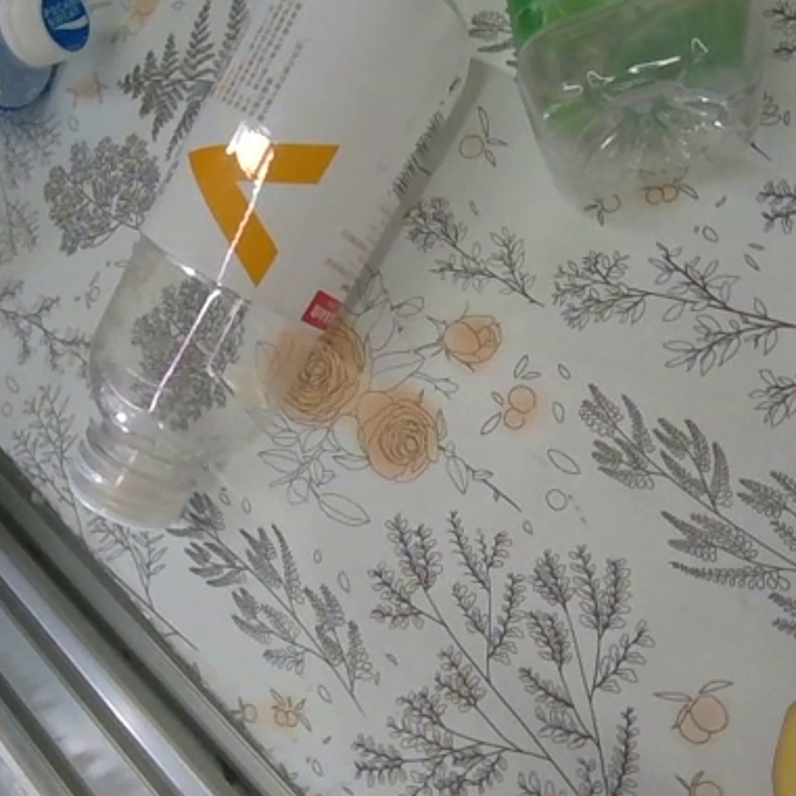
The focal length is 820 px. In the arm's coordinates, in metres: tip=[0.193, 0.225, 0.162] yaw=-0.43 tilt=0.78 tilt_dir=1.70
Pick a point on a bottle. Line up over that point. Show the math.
Bottle: pixel (266, 222)
Spot straight below the gripper: (625, 659)
Gap right in the picture ≈ -0.076 m
Gap up in the picture ≈ 0.121 m
Picture right, in the arm's axes = (cos(yaw), sin(yaw)) = (cos(-0.43), sin(-0.43)) = (0.909, -0.417)
Picture up, in the arm's axes = (-sin(yaw), cos(yaw)) = (0.417, 0.909)
Move = gap right · picture right + gap up · picture up = -0.076 · (0.909, -0.417) + 0.121 · (0.417, 0.909) = (-0.019, 0.142) m
Target = tip + move = (0.193, 0.225) + (-0.019, 0.142) = (0.174, 0.367) m
Distance to move = √((-0.019)² + 0.142²) = 0.143 m
Lined up to begin with (within 0.02 m)? 0.143 ≥ 0.02, so no
